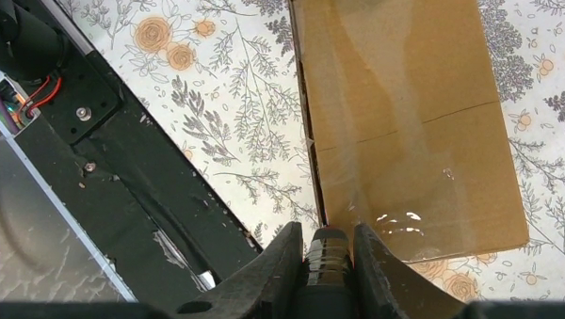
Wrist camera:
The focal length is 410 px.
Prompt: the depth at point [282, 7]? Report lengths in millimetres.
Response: 431 millimetres.

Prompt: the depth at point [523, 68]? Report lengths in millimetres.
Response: 376 millimetres.

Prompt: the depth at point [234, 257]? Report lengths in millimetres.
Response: 394 millimetres.

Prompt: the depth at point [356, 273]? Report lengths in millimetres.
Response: 123 millimetres.

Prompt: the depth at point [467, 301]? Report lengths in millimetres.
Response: 349 millimetres.

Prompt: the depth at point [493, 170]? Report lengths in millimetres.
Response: 216 millimetres.

